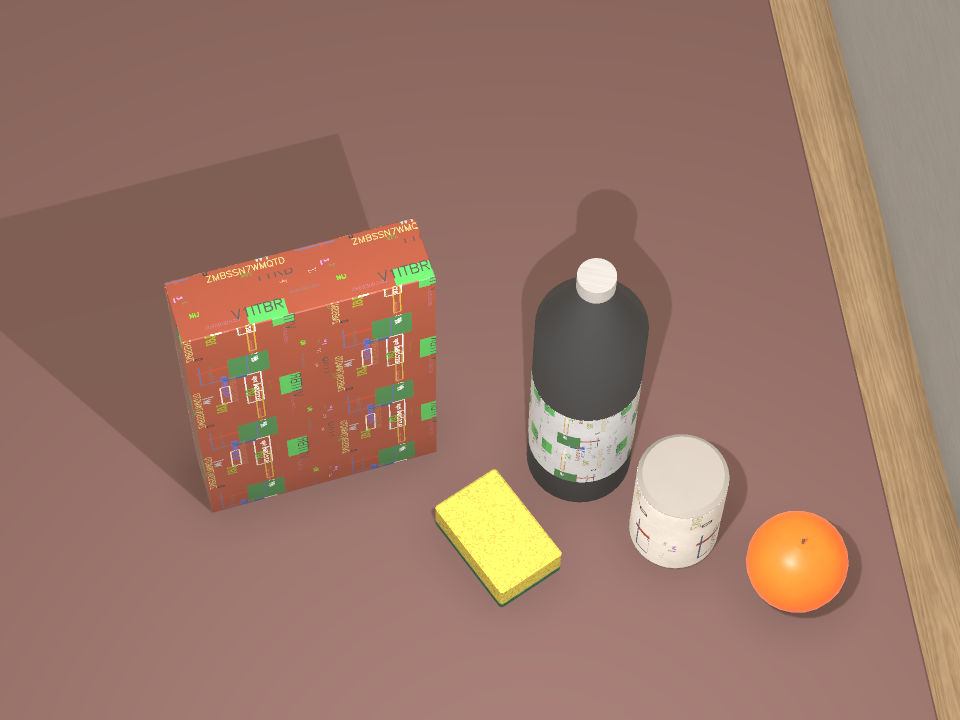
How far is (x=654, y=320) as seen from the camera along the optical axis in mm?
2327

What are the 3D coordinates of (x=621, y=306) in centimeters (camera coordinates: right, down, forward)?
(10.7, -4.0, 201.9)

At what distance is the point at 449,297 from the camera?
7.660 feet

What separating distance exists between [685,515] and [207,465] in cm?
38.6

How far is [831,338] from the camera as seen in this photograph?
2321 mm

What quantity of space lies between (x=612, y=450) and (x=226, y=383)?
332mm

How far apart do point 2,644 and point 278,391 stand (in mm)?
327

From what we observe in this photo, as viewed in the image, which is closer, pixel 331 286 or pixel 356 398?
pixel 331 286

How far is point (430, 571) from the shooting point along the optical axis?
7.269ft

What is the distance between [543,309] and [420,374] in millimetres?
132

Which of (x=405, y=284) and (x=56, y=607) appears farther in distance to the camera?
(x=56, y=607)

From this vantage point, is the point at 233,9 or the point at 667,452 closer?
the point at 667,452

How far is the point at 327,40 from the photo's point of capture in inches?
96.74

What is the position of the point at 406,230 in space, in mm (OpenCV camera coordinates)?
(-55, -97, 2014)

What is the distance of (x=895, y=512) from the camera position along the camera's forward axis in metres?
2.97

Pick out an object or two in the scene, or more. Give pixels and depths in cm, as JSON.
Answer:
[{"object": "sponge", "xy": [498, 537], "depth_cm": 219.5}, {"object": "bottle", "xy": [585, 384], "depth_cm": 205.3}]

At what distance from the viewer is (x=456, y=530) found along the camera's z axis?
219.7 cm

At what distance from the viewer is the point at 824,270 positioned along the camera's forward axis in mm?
2352
